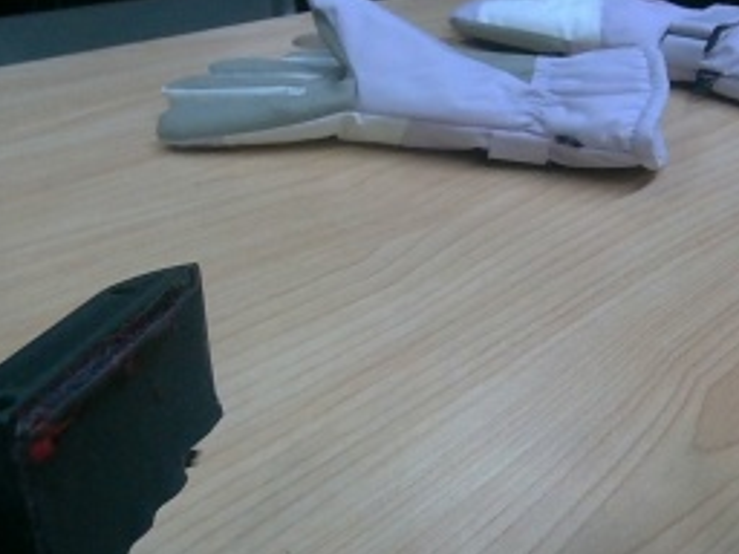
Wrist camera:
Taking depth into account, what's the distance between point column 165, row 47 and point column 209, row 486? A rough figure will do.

That's roughly 399 millimeters.

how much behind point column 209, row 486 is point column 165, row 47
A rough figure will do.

Estimated 317 millimeters.

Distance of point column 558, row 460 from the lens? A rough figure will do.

It's roughly 153 millimeters from the lens.

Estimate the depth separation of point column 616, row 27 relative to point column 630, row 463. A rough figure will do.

Roughly 217 millimeters farther from the camera.

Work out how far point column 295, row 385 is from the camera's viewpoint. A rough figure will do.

Its depth is about 182 millimeters.

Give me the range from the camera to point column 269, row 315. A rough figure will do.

It's about 210 millimeters away.

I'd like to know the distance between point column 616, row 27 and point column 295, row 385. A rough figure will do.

That's roughly 315 millimeters.

